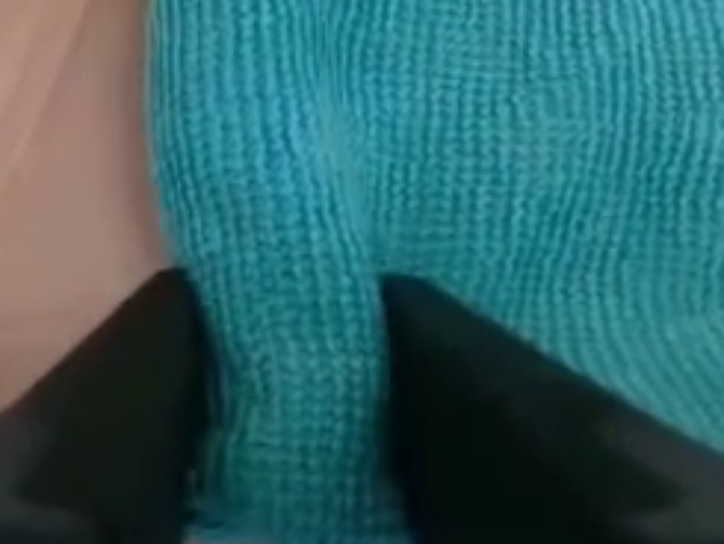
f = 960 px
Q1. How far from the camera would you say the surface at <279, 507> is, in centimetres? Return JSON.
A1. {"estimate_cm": 9.5}

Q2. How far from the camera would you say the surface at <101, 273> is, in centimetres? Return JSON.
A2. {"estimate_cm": 9.7}

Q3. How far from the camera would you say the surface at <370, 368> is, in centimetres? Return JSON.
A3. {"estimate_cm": 9.8}

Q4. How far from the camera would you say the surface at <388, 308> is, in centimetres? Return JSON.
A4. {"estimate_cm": 10.2}

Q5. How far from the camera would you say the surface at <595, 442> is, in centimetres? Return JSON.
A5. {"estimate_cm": 7.4}

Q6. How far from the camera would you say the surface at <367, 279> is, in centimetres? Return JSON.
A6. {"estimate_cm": 10.1}

